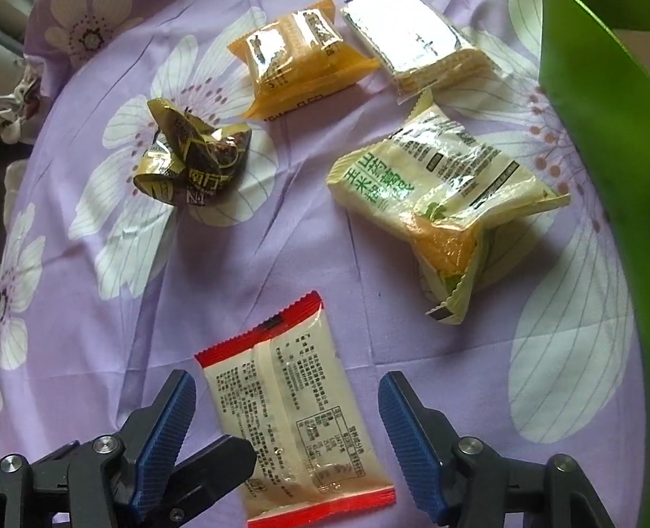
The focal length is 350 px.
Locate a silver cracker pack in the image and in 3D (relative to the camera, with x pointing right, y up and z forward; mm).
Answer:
(414, 35), at (54, 130, 164)

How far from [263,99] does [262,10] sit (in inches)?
6.13

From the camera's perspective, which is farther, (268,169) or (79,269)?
(79,269)

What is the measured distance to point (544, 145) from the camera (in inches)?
5.49

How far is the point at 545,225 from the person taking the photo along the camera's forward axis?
0.131m

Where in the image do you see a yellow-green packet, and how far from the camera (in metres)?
(442, 194), 0.126 metres

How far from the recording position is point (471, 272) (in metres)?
0.119

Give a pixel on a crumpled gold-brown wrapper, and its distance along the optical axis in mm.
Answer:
[190,165], 170 mm

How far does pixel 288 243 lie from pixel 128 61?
35.8 cm

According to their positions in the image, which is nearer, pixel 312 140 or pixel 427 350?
pixel 427 350

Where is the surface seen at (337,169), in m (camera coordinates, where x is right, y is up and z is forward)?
(0.007, 0.045, 0.161)

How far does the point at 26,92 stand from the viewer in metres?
0.432

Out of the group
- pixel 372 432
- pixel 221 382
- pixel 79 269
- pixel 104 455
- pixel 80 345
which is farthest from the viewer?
pixel 79 269

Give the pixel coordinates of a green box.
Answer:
(628,154)

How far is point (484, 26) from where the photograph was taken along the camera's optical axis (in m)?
0.166

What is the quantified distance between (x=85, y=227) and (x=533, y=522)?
342mm

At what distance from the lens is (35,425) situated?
21.4 centimetres

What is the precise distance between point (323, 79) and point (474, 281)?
0.133m

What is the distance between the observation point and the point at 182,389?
0.330ft

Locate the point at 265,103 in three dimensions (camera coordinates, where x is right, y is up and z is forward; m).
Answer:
(-0.032, 0.094, 0.186)

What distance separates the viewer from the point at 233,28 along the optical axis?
10.24 inches
